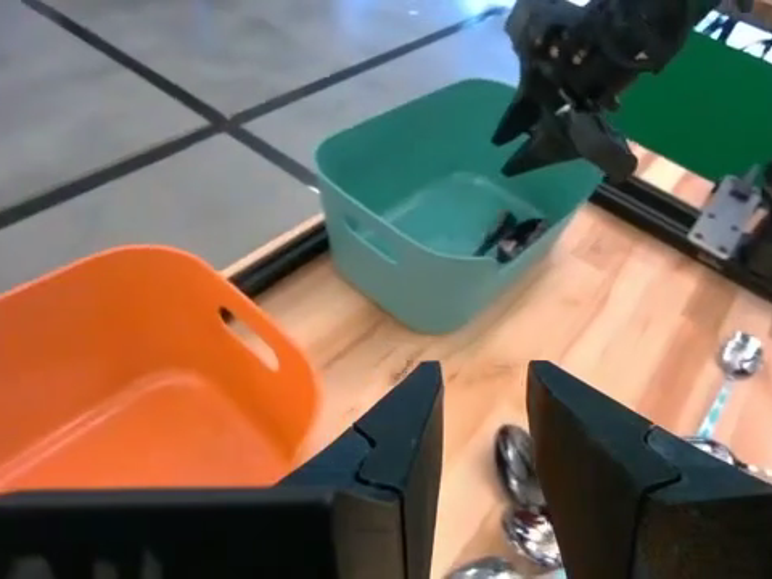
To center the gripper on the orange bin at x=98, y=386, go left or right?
left

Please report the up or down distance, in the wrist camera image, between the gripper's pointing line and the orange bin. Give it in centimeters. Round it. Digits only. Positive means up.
-13

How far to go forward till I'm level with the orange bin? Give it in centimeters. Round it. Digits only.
22

